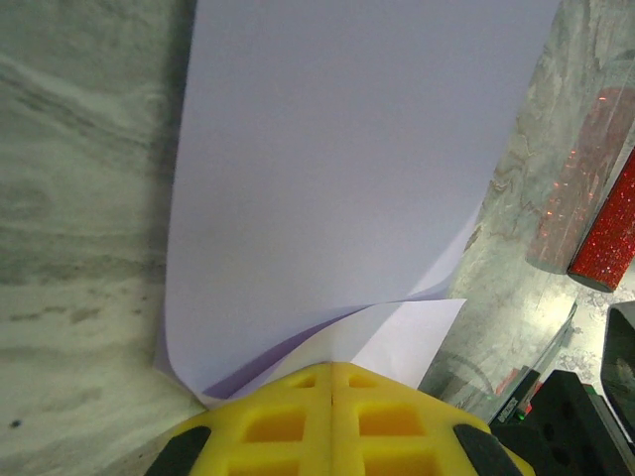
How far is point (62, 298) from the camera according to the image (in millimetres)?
44

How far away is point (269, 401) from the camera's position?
0.07 meters

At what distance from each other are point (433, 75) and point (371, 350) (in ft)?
0.23

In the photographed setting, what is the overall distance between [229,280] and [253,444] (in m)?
0.03

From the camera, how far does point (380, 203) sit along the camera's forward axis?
0.279ft

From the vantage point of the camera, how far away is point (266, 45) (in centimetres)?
5.2

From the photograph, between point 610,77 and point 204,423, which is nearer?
point 204,423

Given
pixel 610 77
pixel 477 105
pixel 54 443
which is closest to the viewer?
pixel 54 443

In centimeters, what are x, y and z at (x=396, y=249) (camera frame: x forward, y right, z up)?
(9.7, 1.8, -0.3)

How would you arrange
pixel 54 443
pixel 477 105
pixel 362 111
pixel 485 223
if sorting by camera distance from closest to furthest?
pixel 54 443, pixel 362 111, pixel 477 105, pixel 485 223

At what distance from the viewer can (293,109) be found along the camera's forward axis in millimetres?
59

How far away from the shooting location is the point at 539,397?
0.16 metres

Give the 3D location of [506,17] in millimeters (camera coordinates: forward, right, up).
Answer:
(98, 47, 56)

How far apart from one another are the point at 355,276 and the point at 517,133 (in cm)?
8.7

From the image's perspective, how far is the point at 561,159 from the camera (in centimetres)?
19.3

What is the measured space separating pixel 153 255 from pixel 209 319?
1.6 centimetres

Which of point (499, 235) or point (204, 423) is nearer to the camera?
point (204, 423)

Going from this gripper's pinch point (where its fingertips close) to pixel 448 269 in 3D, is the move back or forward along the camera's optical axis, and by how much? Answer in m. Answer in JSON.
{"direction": "forward", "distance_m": 0.033}

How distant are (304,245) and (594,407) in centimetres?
14.0

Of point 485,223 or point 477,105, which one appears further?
point 485,223

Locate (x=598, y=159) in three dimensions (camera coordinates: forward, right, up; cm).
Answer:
(27.3, 19.6, 5.6)

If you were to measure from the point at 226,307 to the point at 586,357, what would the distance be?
0.71 m

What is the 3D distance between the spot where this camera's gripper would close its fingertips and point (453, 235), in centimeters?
6.0

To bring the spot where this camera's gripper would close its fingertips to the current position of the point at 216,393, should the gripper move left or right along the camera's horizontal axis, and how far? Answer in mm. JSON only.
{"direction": "left", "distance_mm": 20}

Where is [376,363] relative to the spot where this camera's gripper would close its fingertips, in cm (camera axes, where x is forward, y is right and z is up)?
(1.6, 1.4, 0.0)

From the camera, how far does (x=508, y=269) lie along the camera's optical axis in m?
0.19

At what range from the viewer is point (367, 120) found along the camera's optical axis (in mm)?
73
